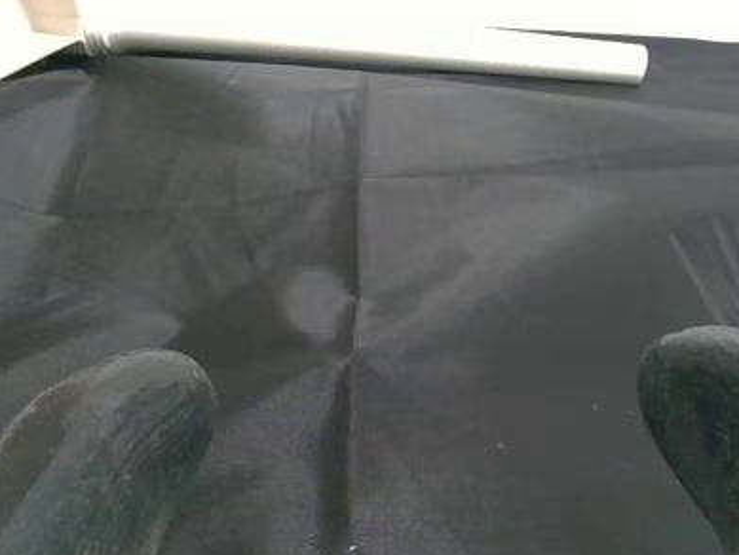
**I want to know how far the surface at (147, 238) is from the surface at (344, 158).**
10 centimetres

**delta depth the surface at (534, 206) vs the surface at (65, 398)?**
21 centimetres

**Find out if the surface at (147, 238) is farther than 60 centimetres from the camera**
No

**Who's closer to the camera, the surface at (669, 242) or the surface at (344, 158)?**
The surface at (669, 242)

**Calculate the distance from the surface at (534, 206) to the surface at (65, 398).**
24 centimetres

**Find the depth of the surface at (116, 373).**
8 centimetres

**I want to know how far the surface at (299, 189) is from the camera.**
30 centimetres

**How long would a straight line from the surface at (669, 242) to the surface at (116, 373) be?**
23 centimetres

